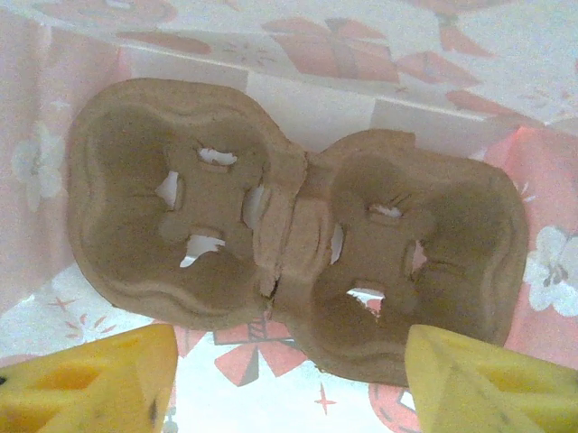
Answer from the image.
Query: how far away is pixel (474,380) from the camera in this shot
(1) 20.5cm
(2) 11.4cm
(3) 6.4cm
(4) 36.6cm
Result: 3
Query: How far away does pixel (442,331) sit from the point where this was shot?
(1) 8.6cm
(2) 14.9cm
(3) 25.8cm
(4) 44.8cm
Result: 1
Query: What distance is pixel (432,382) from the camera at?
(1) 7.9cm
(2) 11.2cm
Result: 1
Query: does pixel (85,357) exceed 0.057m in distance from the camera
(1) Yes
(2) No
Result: 1
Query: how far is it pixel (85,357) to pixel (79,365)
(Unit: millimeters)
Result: 2mm.
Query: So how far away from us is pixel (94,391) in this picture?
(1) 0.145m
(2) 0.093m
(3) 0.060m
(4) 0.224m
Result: 3
